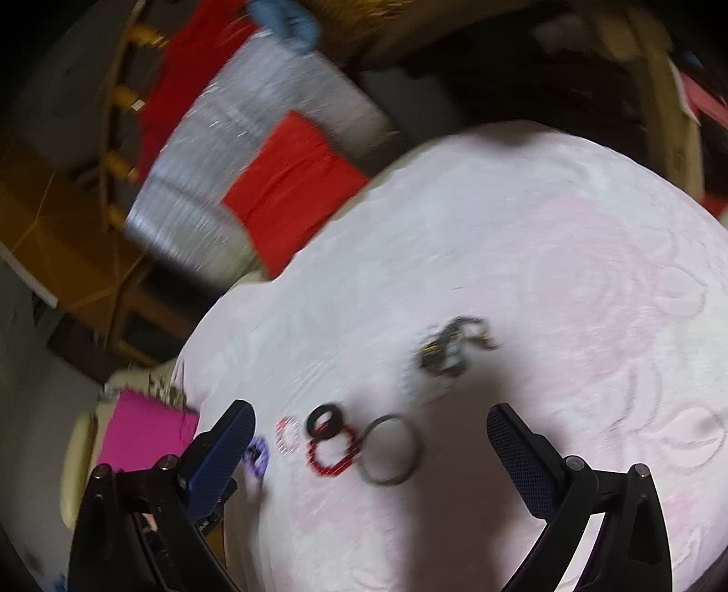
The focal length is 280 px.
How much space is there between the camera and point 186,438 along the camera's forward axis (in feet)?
2.031

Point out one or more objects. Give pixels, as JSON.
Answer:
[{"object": "red bracelet", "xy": [316, 465]}]

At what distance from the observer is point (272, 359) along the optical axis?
450mm

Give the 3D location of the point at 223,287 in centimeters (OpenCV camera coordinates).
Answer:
(-64.3, -14.8, 111.9)

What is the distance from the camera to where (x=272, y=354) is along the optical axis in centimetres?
46.2

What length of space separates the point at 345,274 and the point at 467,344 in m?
0.246

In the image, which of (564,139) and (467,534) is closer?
(467,534)

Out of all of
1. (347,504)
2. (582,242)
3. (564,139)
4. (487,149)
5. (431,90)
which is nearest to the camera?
(582,242)

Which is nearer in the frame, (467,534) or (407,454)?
(467,534)

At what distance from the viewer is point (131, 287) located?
2.673 ft

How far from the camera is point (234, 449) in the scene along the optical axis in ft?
0.283

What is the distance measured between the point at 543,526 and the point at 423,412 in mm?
134

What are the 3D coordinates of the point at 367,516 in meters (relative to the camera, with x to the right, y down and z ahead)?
(-0.001, 0.165, 0.195)

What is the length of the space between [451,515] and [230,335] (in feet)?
2.089

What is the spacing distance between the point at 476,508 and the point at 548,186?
0.310m

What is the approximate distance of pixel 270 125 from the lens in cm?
70.9

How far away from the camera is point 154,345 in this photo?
106.0 cm

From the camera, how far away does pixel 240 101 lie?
0.620 m
